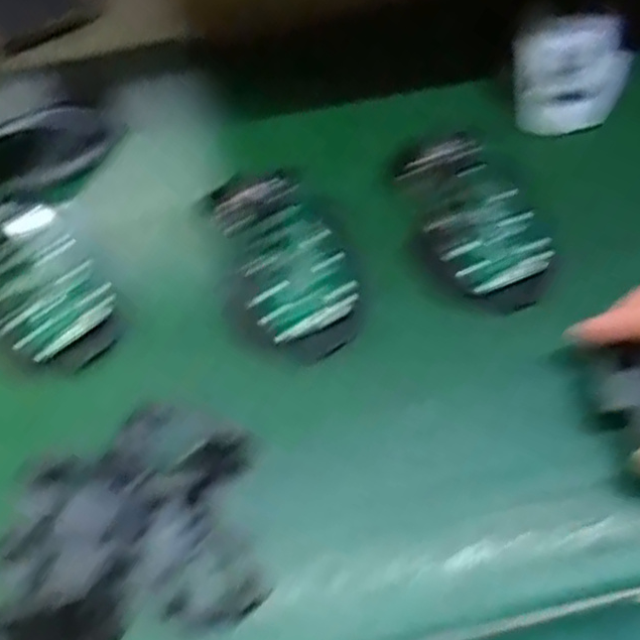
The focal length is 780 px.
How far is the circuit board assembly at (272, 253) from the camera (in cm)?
42.2
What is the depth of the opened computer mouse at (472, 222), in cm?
43.6
